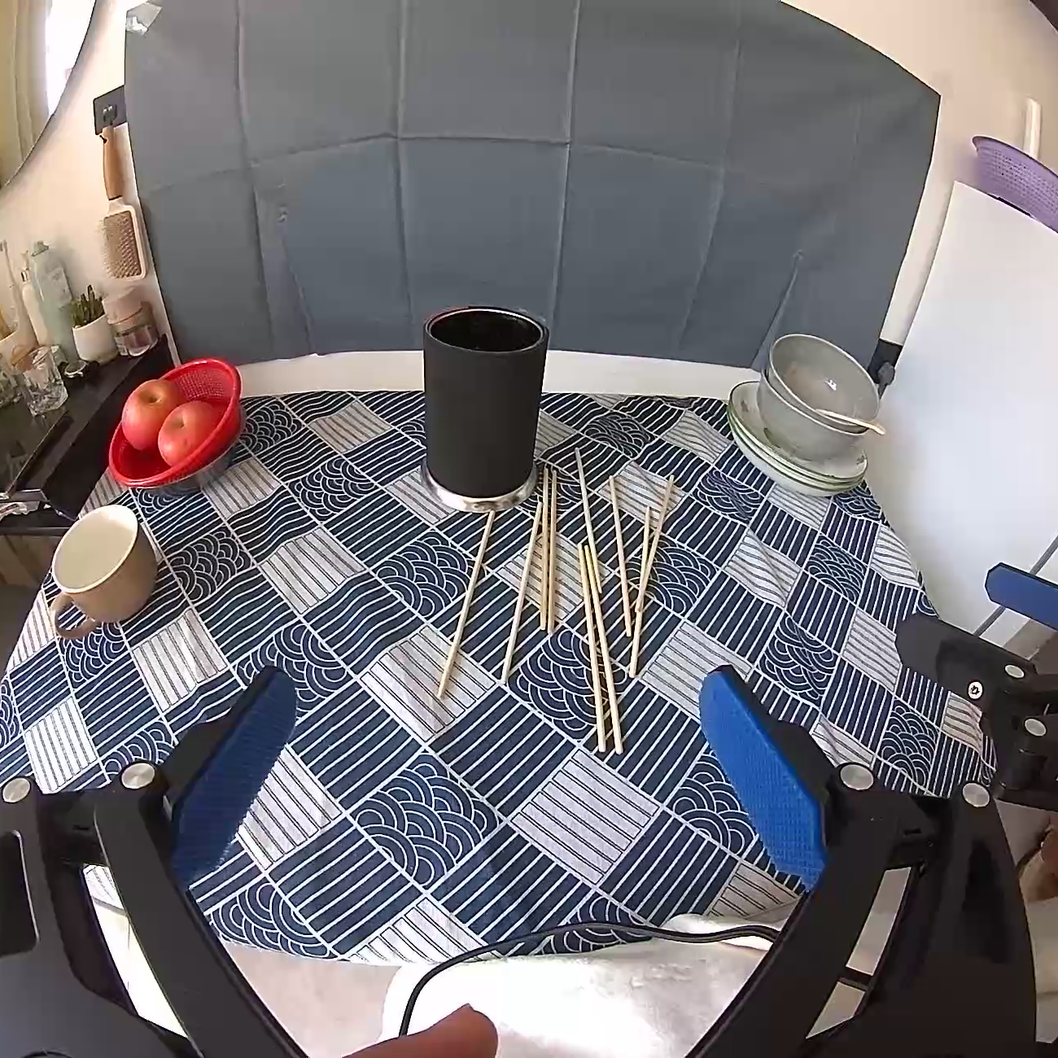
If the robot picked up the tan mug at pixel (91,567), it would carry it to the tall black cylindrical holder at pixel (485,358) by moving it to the right in the frame.
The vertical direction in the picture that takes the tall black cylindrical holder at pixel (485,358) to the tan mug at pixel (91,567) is down.
